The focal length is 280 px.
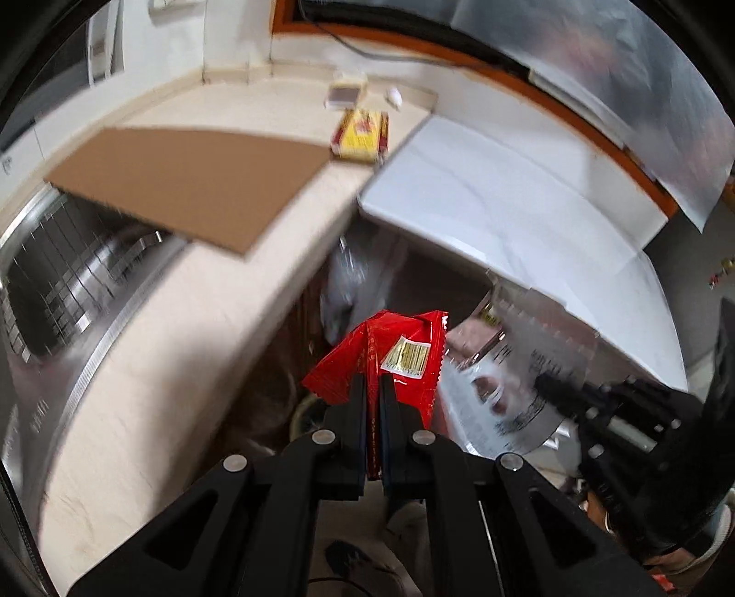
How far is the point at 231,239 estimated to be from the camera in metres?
0.176

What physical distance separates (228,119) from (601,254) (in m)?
0.574

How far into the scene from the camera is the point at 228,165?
22.0 cm

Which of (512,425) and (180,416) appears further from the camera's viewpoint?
(512,425)

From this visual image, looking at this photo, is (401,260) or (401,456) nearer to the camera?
(401,456)

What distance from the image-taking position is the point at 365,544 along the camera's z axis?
2.057 ft

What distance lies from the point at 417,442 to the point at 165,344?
0.487 ft

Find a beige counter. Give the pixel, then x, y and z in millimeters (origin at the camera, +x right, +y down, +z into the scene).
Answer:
(184,331), at (-108, 13, 144)

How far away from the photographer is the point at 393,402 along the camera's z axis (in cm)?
9.5

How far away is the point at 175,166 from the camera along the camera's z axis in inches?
8.41

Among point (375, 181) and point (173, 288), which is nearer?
point (173, 288)

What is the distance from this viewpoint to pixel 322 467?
70mm

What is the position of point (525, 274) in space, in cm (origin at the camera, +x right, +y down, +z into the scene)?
(14.8, -3.2, 23.2)

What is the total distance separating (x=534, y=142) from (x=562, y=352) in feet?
1.561

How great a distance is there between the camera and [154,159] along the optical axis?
219 millimetres

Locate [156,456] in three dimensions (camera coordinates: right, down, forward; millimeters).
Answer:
(-112, 78, 105)

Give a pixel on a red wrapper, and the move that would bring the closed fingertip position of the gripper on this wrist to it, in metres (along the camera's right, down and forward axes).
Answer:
(390, 353), offset (0.012, -0.014, 0.002)

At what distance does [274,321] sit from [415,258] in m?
0.173

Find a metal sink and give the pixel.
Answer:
[68,284]

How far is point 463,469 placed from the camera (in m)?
0.062
